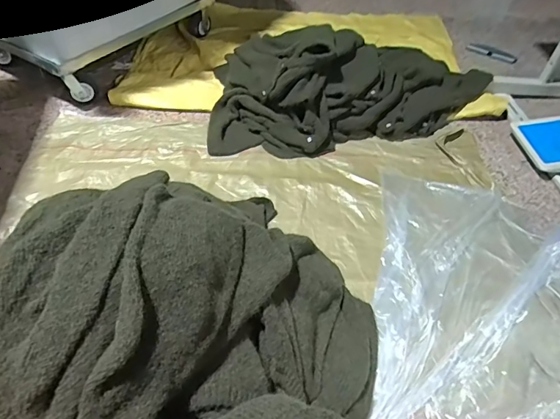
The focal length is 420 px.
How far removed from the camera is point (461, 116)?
4.754 feet

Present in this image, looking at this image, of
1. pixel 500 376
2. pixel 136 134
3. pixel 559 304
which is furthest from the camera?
pixel 136 134

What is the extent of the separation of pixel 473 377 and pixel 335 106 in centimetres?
81.6

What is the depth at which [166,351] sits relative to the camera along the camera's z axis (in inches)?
22.28

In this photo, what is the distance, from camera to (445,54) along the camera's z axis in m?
1.71

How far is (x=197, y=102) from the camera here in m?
1.47

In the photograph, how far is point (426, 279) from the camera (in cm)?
103.0

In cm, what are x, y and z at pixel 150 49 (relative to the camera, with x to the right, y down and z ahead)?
(-51.0, -63.4, 166.1)

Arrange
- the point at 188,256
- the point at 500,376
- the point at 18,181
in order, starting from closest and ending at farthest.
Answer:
the point at 188,256 → the point at 500,376 → the point at 18,181

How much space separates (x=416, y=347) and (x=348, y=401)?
22.7 centimetres

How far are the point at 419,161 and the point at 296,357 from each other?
2.658 feet

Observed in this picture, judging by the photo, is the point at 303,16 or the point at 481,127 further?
the point at 303,16

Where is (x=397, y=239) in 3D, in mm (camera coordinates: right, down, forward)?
(308, 80, 1100)

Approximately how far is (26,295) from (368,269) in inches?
29.59

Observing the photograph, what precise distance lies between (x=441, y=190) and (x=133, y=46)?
1.30 m

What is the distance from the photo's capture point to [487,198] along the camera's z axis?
1188 millimetres

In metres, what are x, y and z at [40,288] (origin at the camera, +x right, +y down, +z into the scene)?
(-0.324, 0.106, 0.567)

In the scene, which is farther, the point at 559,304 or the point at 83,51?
the point at 83,51

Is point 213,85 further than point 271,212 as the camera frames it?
Yes

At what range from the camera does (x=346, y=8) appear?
1.90m

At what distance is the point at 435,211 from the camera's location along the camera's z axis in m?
1.18

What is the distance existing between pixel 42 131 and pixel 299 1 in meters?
1.33

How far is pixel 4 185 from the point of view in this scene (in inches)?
47.66
